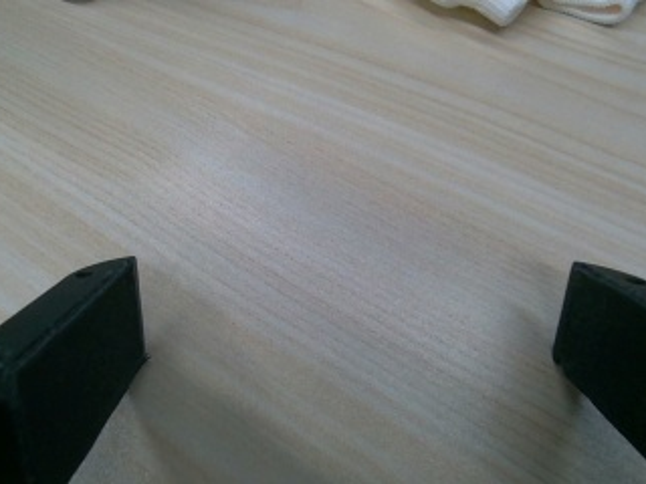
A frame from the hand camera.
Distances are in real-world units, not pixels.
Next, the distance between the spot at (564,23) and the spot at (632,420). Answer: 0.135 meters
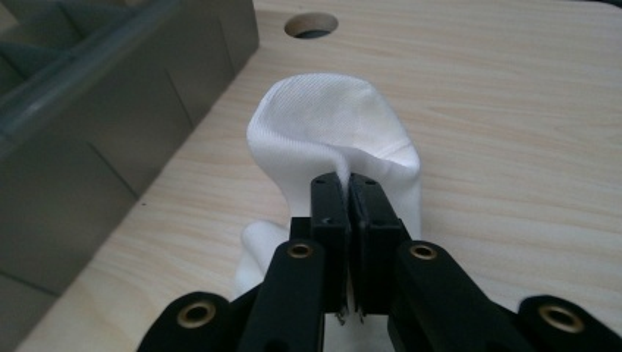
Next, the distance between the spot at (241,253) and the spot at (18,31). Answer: 0.237 meters
